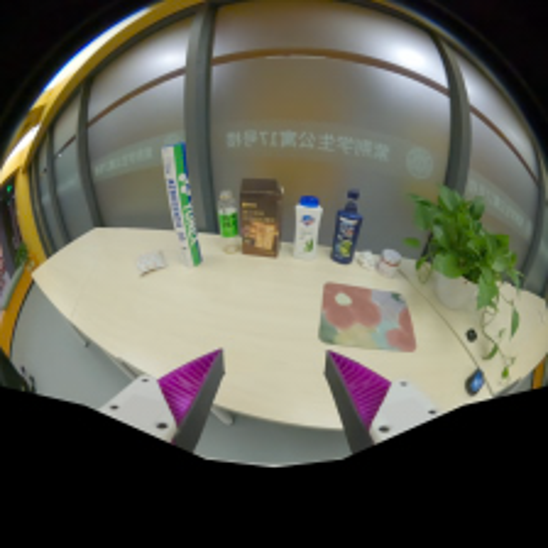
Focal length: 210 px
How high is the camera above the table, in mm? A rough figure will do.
~404 millimeters
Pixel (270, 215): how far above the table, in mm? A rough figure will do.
~153 millimeters
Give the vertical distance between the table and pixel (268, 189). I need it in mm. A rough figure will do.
~232 millimeters
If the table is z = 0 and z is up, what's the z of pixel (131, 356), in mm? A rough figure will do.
~0 millimeters
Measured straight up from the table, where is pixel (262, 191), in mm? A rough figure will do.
~225 millimeters
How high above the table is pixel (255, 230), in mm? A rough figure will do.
~99 millimeters
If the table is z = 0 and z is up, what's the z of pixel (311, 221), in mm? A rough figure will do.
~139 millimeters
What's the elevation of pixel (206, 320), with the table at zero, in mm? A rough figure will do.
~0 millimeters
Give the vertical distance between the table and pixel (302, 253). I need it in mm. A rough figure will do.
~24 millimeters
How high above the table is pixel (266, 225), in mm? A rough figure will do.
~116 millimeters
